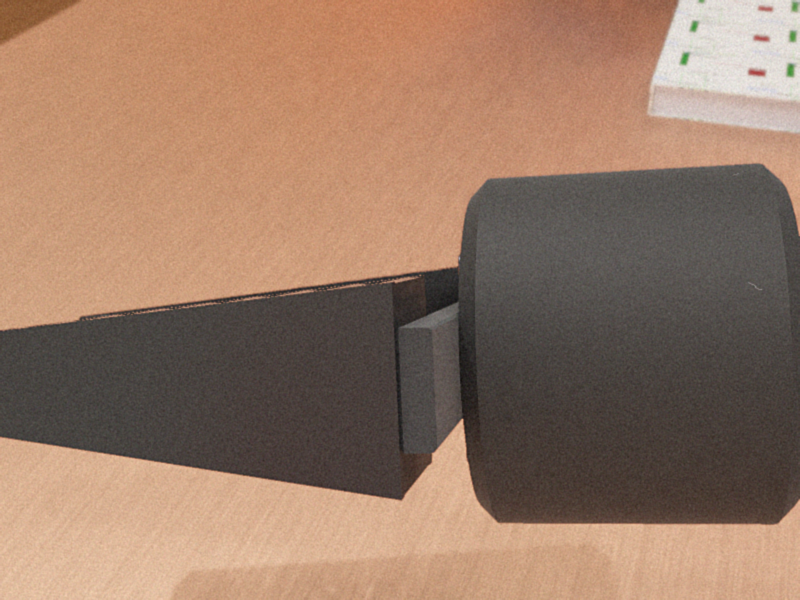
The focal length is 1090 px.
Operator: Estimate, in the real 3D scene, the distance from the surface at <35, 479> to the surface at <775, 407>. Use cm. Answer in a sentence.
Robot: I get 25.0 cm.
Operator: Estimate, in the real 3D scene, the distance from the surface at <245, 482> to the surface at <509, 581>. Use cm. Answer in a sentence.
Robot: I get 9.3 cm.
Operator: Estimate, in the real 3D scene, the distance from the surface at <98, 267> to the surface at <164, 381>. Use cm. Answer in a sentence.
Robot: I get 28.6 cm.
Operator: Do you think the surface at <35, 479> or the surface at <775, 407> is closer to the camera? Tell me briefly.
Robot: Looks like the surface at <775, 407>.
Operator: Camera-to-surface at <509, 581> range, in cm? Tell me briefly.
Robot: 32.0 cm.
Operator: Let me know the depth of the surface at <98, 267>. Use cm. Tell me briefly.
Robot: 46.8 cm or so.
Operator: Would you say the surface at <245, 482> or the surface at <164, 381> is farther from the camera? Tell me briefly.
Robot: Probably the surface at <245, 482>.
